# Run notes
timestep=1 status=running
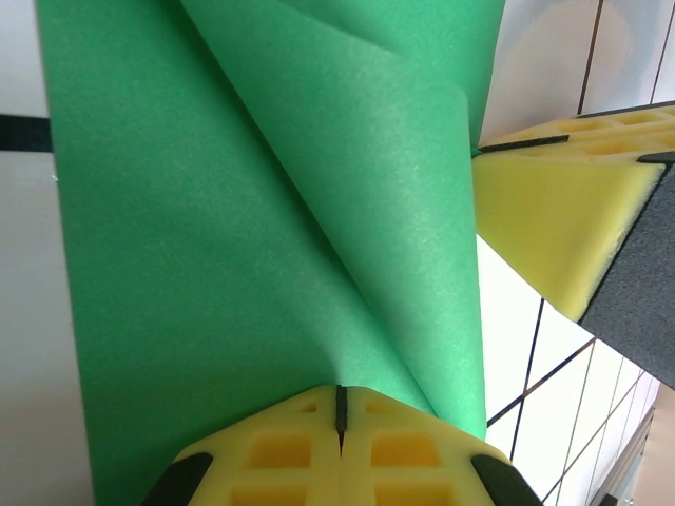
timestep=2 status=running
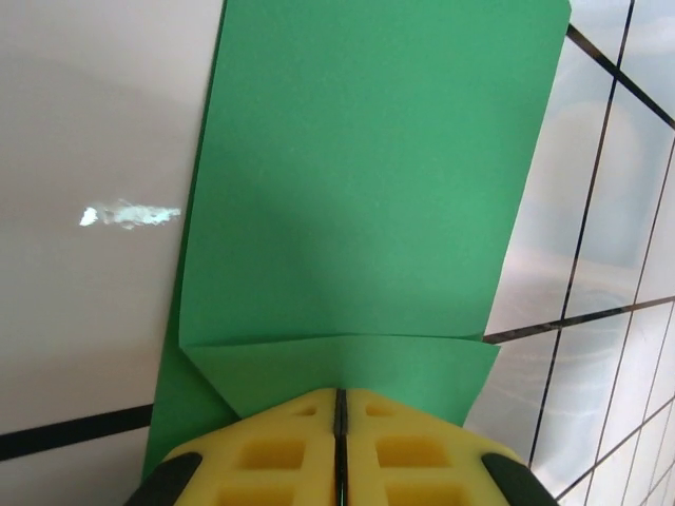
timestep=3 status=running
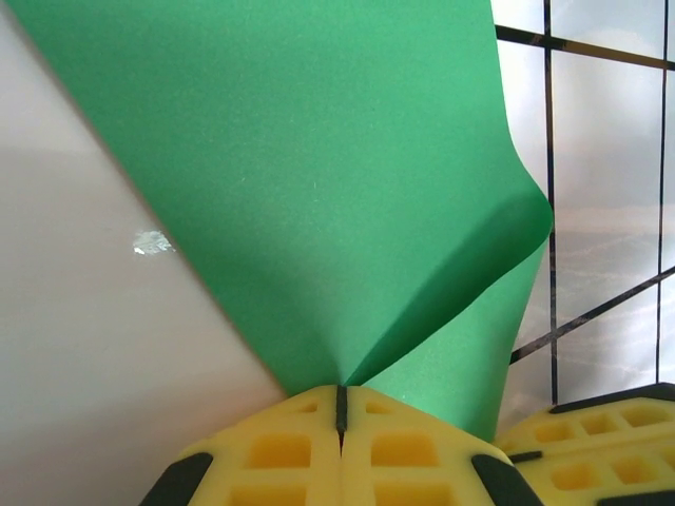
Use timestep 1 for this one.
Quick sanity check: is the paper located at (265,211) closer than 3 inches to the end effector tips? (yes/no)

Yes

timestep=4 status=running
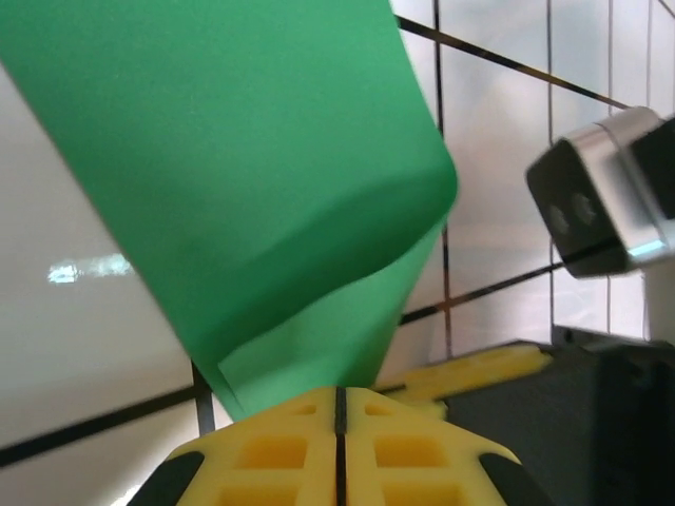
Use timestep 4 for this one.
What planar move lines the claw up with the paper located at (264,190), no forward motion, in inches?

Shift 0.8 inches to the left and 1.6 inches up.

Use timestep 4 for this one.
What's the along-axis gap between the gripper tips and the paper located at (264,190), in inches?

About 1.3 inches along the axis.

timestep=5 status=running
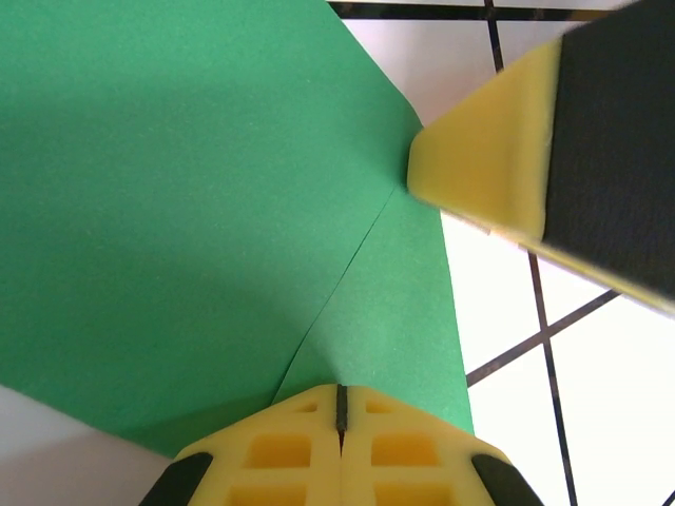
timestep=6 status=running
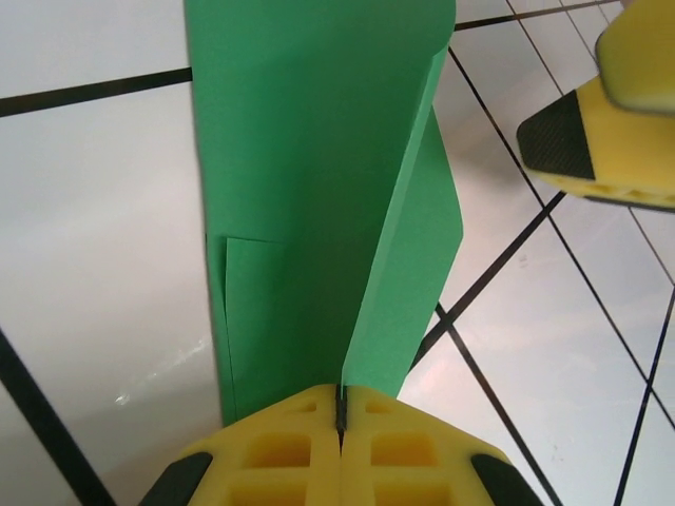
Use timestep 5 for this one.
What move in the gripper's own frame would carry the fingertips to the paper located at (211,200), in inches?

1.0 inches to the left, 1.8 inches up and 0.4 inches forward.

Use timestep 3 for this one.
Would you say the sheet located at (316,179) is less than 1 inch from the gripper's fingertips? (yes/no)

No

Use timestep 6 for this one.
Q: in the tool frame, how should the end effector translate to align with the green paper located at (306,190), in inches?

Adjust 0.4 inches to the left and 1.4 inches up.

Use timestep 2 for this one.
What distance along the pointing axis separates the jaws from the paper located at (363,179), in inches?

About 0.6 inches along the axis.

